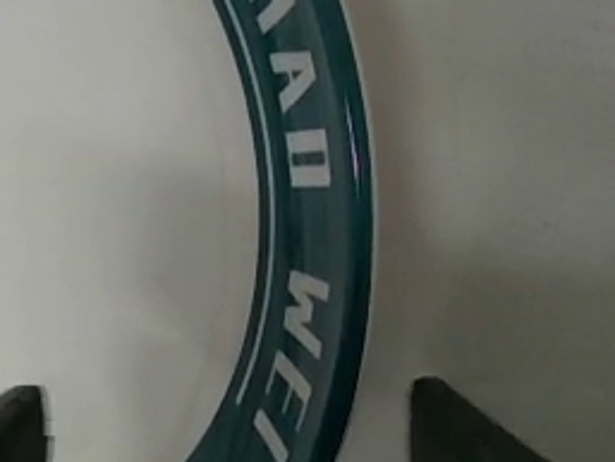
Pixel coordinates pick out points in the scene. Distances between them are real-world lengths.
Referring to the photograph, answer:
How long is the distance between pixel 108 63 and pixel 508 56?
2.85 inches

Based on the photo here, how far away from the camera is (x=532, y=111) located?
0.140 metres

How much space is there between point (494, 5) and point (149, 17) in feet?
0.199

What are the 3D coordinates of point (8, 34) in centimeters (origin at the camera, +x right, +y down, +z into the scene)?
(-5.8, -3.8, 18.1)

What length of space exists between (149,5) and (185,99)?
17 millimetres

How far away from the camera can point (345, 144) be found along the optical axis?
135 mm

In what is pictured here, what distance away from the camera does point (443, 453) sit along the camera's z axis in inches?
4.52

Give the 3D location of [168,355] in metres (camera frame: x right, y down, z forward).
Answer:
(-0.026, 0.023, 0.175)

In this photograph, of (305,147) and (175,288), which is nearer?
(305,147)

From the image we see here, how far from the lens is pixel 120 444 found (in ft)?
0.601

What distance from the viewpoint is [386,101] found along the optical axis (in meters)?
0.150

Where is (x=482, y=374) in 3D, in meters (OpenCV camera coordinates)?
(0.027, 0.023, 0.149)

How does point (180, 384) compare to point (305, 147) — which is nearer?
point (305, 147)

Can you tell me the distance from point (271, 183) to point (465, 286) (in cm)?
3.5

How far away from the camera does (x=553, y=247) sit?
0.142m

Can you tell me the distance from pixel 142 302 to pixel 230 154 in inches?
1.36

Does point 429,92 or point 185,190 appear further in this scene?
point 185,190

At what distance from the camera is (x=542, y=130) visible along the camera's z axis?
14.0cm

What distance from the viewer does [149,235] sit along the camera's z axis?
0.173 metres

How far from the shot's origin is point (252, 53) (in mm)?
153

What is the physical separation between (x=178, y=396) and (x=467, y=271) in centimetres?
6.1
